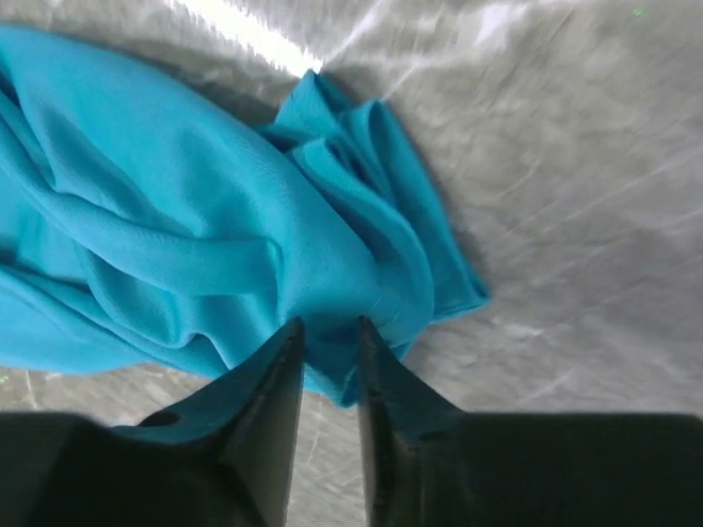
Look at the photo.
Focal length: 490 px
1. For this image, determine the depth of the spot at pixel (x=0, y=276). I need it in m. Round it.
0.24 m.
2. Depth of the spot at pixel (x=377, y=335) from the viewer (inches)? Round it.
5 in.
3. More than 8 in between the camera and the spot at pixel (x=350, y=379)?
No.
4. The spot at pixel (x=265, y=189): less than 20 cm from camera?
Yes.
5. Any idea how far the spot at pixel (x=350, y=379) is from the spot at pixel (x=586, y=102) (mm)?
106 mm.
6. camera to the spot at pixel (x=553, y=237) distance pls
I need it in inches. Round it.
6 in.
